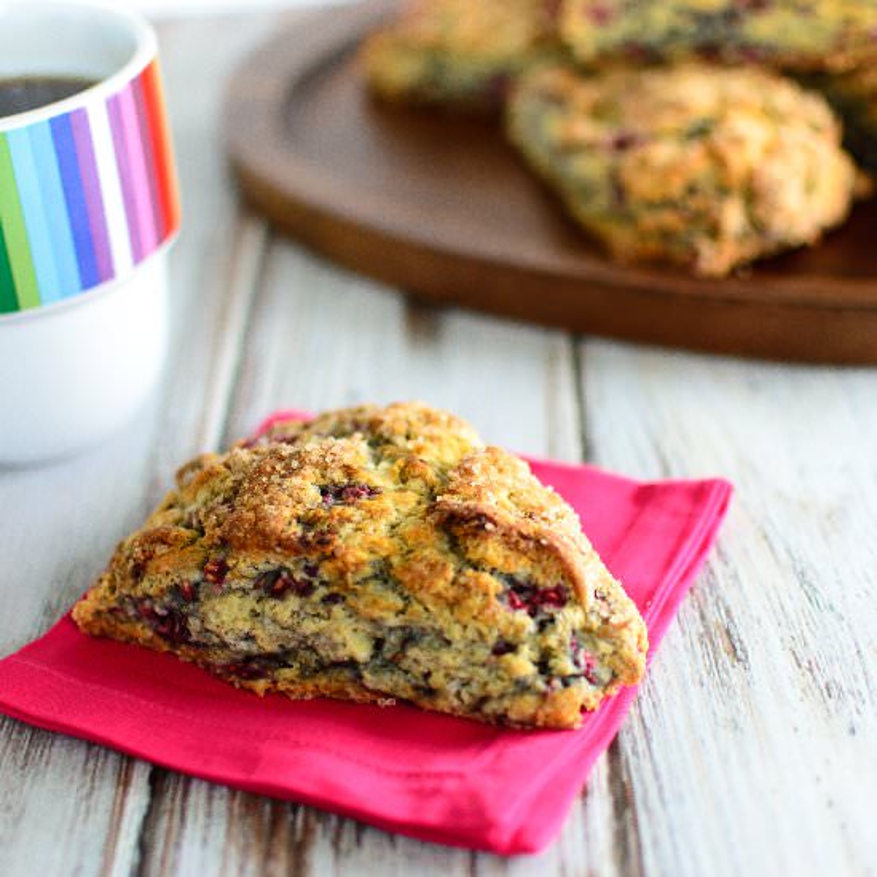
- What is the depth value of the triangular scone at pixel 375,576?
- Somewhere near 35 cm.
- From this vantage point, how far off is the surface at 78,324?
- About 41 cm from the camera.
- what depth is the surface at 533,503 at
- 36 cm.
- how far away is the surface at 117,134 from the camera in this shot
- Approximately 40 cm.
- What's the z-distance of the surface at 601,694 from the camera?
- 35 cm from the camera.
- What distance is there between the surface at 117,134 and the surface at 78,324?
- Around 4 cm.
